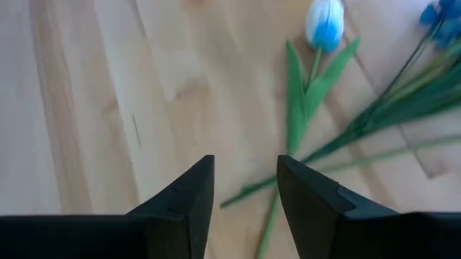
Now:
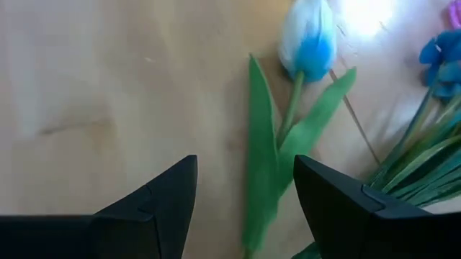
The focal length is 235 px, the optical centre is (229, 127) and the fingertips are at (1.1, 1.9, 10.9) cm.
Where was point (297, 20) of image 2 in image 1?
[314, 13]
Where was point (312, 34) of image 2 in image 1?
[324, 21]
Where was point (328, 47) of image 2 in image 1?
[334, 29]
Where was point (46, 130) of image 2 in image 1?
[176, 95]
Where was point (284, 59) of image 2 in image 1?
[308, 39]
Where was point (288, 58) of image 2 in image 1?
[310, 39]
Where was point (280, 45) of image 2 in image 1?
[305, 28]
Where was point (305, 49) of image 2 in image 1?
[319, 32]
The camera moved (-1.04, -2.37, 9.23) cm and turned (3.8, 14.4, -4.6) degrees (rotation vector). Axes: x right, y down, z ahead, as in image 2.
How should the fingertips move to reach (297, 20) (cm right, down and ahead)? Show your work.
Same point in image 1: (314, 13)
Lens distortion: small
Without the rotation = (314, 13) rotated by (-3.8, -14.4, 4.6) degrees = (258, 42)
Disparity in x = 258 - 297 = -39 px
Pixels from centre = 258 - 229 = 29 px
Depth = (focal length * move right - pixels from centre * move ahead) / disparity = (235 * (-1.04) - 29 * 9.23) / (-39) = (-244.4 - 267.67) / (-39) = -512.07 / (-39) = 13.1 cm
Right of the camera = (x - centre x) * depth / focal length = (297 - 229) * 13.1 / 235 = 3.8 cm
Down from the camera = (y - centre y) * depth / focal length = (20 - 127) * 13.1 / 235 = -6.0 cm
Offset = (right, down, depth) - fingertips = (3.8, -6.0, 13.1) - (1.1, 1.9, 10.9) = (2.7, -7.9, 2.2) cm
Would the fingertips close on that exact spot? no
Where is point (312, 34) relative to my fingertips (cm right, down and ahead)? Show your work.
Same point in image 1: (324, 21)
Lens distortion: small
Without the rotation = (324, 21) rotated by (-3.8, -14.4, 4.6) degrees = (266, 51)
Disparity in x = 266 - 312 = -46 px
Pixels from centre = 266 - 229 = 37 px
Depth = (focal length * move right - pixels from centre * move ahead) / disparity = (235 * (-1.04) - 37 * 9.23) / (-46) = (-244.4 - 341.51) / (-46) = -585.91 / (-46) = 12.7 cm
Right of the camera = (x - centre x) * depth / focal length = (312 - 229) * 12.7 / 235 = 4.5 cm
Down from the camera = (y - centre y) * depth / focal length = (34 - 127) * 12.7 / 235 = -5.0 cm
Offset = (right, down, depth) - fingertips = (4.5, -5.0, 12.7) - (1.1, 1.9, 10.9) = (3.4, -6.9, 1.8) cm
Would the fingertips close on that exact spot? no
